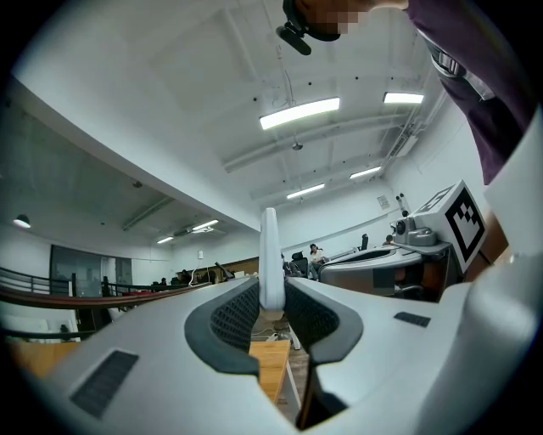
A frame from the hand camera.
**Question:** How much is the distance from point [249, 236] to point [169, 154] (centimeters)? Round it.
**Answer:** 439 cm.

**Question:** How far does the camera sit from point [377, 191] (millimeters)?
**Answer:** 4933 mm.

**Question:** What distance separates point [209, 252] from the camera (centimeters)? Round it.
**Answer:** 542 cm.

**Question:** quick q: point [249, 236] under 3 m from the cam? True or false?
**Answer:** False.

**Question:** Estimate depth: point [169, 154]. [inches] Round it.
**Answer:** 53 in.

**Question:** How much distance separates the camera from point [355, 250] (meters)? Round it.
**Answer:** 4.13 m.

